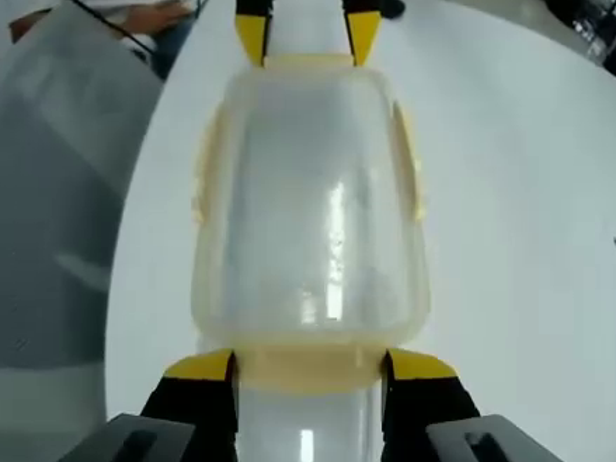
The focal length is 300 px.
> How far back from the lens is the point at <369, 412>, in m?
About 0.191 metres.
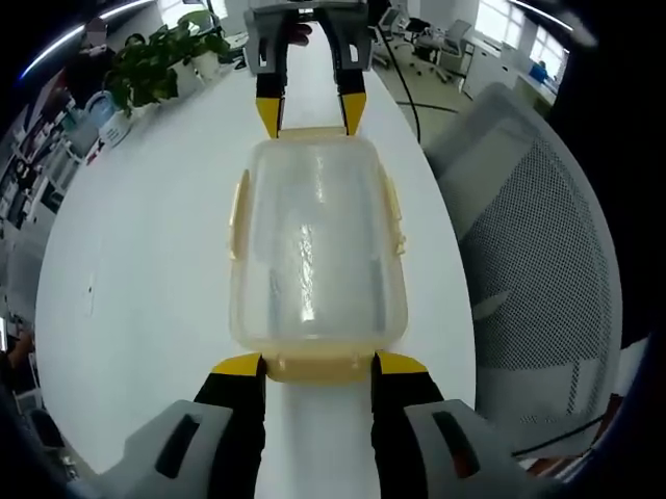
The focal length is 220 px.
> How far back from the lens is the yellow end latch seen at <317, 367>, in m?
About 0.106 metres.
